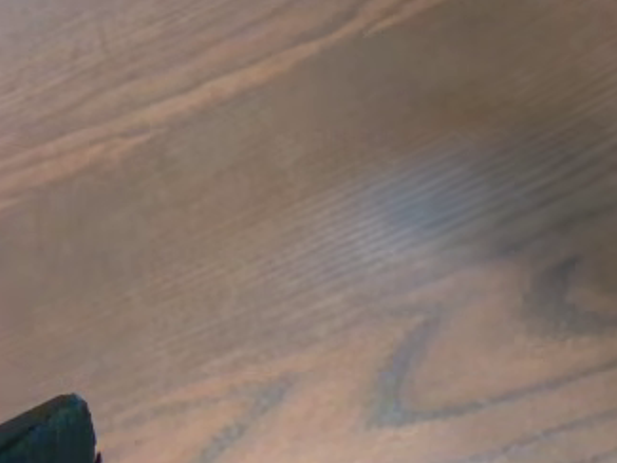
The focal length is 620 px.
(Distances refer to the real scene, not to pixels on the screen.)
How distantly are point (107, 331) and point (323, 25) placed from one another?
0.227 m

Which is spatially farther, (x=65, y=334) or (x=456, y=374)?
(x=65, y=334)

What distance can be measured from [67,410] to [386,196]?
26.3cm

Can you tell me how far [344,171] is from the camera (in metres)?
0.355

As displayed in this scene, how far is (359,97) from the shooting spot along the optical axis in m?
0.367

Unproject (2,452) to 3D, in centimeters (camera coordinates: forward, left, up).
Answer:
(8.0, 3.7, -2.7)

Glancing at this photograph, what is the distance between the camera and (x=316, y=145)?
367 mm

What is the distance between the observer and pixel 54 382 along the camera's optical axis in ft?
1.218

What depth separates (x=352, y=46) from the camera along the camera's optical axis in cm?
38.2

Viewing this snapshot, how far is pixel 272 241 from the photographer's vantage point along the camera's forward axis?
35.5 centimetres

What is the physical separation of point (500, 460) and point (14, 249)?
1.044 feet

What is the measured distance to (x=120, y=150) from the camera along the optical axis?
1.352ft

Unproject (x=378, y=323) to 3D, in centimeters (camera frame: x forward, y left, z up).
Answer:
(31.9, -3.7, -4.8)

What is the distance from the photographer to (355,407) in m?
0.309

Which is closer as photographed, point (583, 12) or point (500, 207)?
point (500, 207)

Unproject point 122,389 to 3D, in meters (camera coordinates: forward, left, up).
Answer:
(0.355, 0.101, -0.087)

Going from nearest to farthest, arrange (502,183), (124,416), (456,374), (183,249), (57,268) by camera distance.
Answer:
(456,374) → (502,183) → (124,416) → (183,249) → (57,268)

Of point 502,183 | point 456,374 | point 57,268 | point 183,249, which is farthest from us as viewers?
point 57,268

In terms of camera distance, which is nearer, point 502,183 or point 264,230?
point 502,183

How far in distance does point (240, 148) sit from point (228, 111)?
3.0 cm

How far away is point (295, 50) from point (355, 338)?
0.189 m

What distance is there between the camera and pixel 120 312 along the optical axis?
0.372 metres

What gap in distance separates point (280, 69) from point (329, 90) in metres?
0.038
